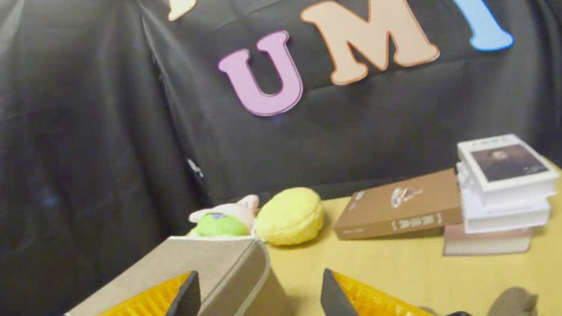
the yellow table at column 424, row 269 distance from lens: 0.34m
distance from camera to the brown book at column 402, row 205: 0.46m
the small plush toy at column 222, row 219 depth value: 0.59m
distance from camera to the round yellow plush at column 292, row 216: 0.52m
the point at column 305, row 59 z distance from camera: 0.78m
